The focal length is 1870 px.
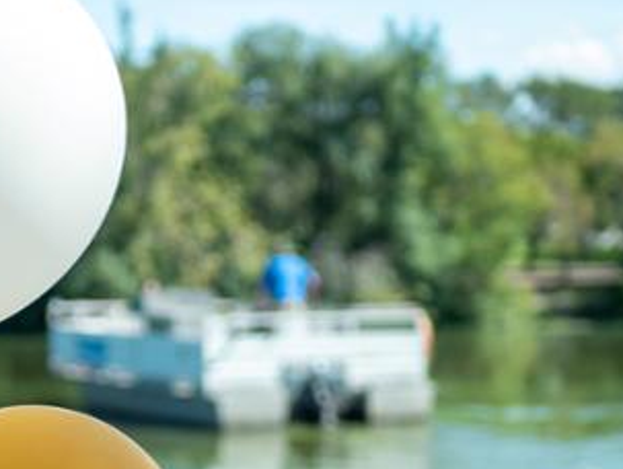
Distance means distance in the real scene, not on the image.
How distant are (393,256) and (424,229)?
3.31 feet

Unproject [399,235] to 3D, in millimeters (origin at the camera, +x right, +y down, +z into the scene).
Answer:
(2083, 29, 44326)

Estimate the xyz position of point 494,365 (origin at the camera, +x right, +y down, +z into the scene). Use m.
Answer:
(2.82, 2.01, 28.91)

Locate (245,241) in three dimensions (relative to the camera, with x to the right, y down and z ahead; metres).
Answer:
(-1.46, 0.16, 41.54)

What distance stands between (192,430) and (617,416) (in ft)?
14.7

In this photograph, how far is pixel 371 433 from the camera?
1780cm

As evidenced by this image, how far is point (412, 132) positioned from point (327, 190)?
8.11ft

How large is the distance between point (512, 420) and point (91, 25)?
634 inches

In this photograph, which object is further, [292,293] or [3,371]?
[3,371]

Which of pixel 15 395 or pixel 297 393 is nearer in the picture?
pixel 297 393

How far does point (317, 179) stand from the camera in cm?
4552

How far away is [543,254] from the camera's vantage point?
5879 centimetres

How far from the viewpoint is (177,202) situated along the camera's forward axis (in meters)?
41.1

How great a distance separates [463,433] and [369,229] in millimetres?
27120

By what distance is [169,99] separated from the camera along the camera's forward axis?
1659 inches

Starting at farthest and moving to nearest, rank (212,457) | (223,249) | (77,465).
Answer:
(223,249) > (212,457) > (77,465)

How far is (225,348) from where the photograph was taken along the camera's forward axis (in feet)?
59.9

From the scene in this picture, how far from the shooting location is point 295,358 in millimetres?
18648

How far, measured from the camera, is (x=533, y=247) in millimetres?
58937

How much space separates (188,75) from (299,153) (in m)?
4.35

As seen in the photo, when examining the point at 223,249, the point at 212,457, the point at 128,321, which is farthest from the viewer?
the point at 223,249

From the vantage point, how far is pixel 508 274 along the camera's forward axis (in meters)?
48.5

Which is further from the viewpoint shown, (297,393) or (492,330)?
(492,330)
